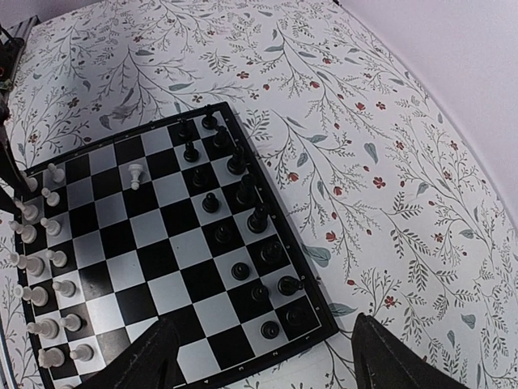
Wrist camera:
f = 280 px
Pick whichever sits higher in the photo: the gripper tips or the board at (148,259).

In the photo, the board at (148,259) appears higher than the gripper tips.

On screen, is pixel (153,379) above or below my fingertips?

Pixel (153,379) appears below the fingertips in the image.

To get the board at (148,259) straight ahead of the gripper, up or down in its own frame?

It's down in the gripper's frame.

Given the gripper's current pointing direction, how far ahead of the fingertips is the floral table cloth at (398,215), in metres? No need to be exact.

0.20m along the approach axis.

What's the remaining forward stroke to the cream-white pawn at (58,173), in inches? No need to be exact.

About 7in.

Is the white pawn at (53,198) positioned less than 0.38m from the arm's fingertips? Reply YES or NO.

YES

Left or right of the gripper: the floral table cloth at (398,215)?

I'm going with right.

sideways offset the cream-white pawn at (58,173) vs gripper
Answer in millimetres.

Looks like 220mm left.

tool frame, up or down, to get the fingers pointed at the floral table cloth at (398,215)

Shift down.

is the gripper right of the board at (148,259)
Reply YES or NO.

YES

